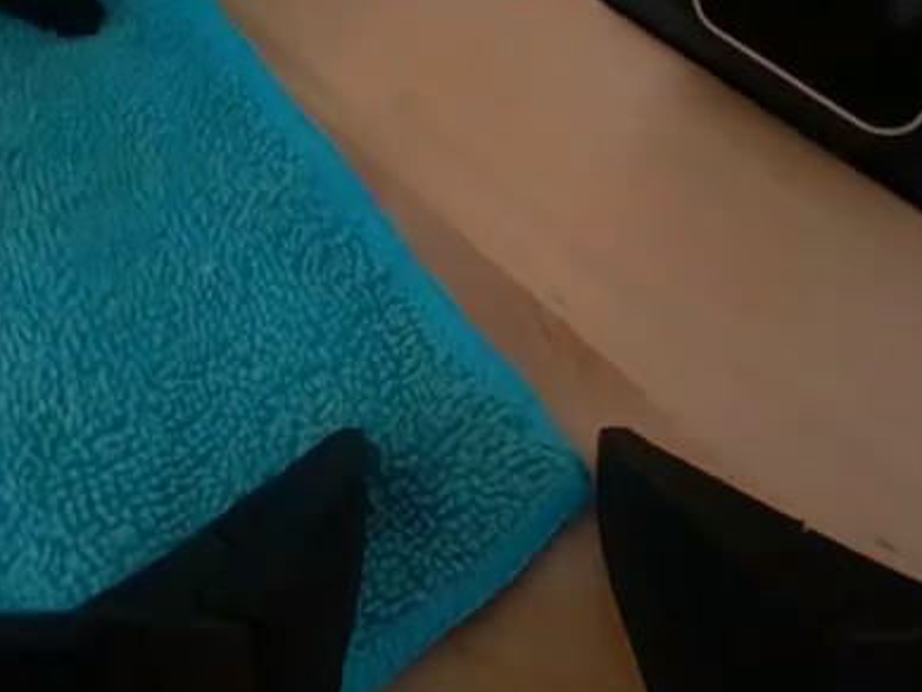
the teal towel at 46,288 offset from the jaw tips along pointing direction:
0.020 m
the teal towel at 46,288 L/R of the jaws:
left
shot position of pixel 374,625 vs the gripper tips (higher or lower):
lower
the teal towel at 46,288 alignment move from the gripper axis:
left 0.070 m, then up 0.022 m
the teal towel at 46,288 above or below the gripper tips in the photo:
above
